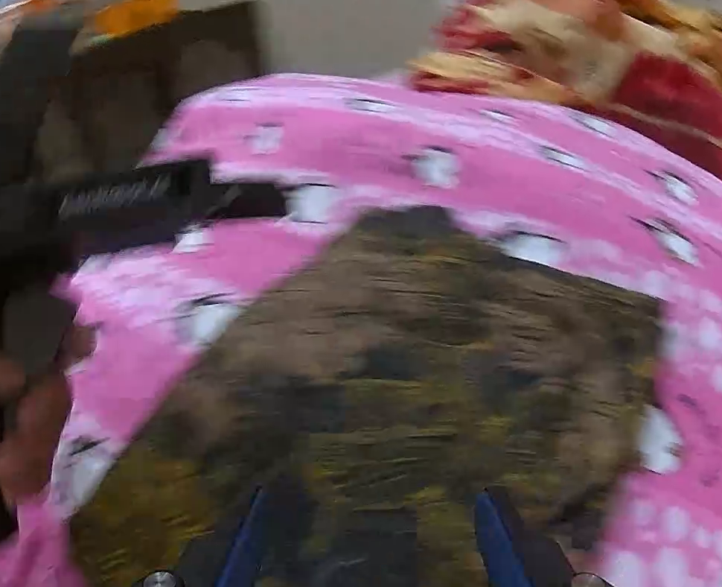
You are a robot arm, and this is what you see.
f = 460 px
- Work out how far the dark wooden cabinet seen at column 158, row 71 is from the camera's viewpoint. No need to be exact.
- 151 centimetres
- Work out how far the surface at column 637, row 272 is from the camera's viewpoint. No need to be exact.
- 23 centimetres
- Work out how far the surface at column 623, row 344 is from the camera's viewpoint. No need to be exact.
- 21 centimetres
- Work out how far the surface at column 540, row 162 is from the camera's viewpoint. No need to be exact.
- 31 centimetres
- Work out how far the surface at column 473, row 485 is from the camera's viewpoint. No need to be exact.
- 17 centimetres
